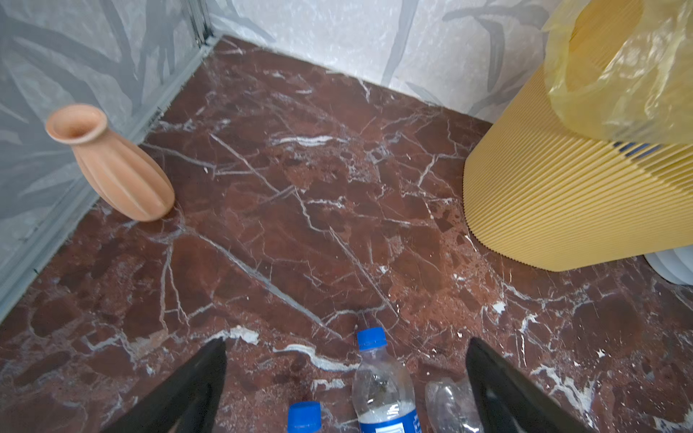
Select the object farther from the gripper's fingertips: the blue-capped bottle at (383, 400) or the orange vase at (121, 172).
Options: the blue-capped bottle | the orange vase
the orange vase
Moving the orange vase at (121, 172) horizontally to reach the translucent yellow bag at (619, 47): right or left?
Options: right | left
right
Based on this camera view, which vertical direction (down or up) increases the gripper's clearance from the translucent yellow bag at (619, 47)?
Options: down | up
down
